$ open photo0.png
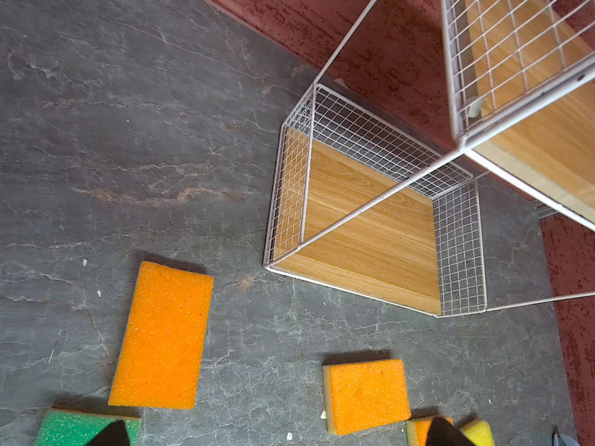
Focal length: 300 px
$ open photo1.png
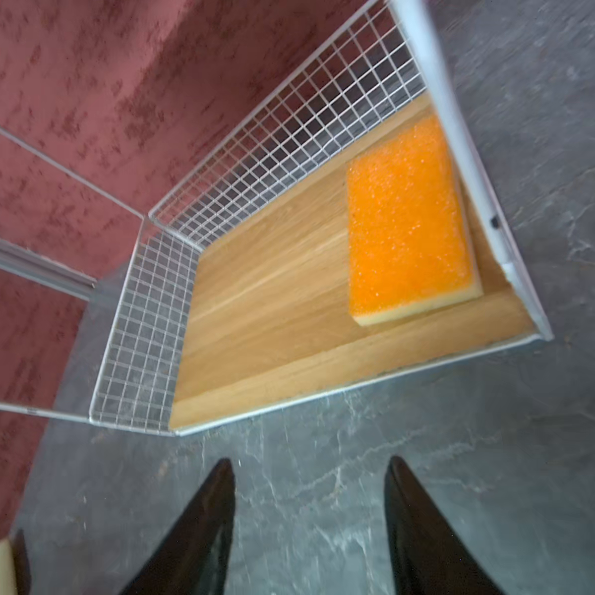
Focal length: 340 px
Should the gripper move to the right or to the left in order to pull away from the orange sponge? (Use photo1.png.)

left

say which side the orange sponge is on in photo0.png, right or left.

left

